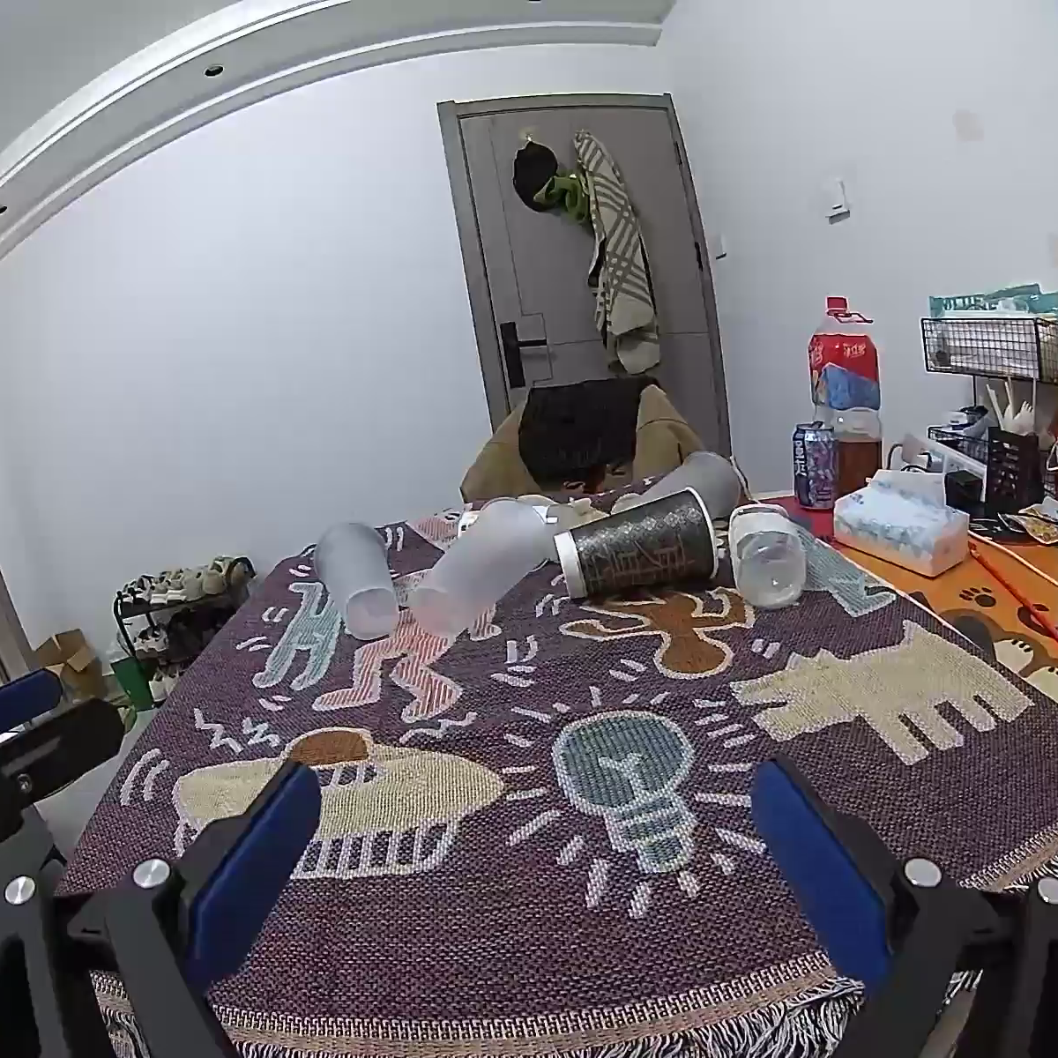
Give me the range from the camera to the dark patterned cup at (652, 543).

Approx. 18.4 inches.

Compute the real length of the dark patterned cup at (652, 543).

Approx. 5.5 inches.

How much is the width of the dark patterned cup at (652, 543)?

Approx. 2.8 inches.

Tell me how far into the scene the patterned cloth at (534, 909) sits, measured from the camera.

Approx. 8.7 inches.

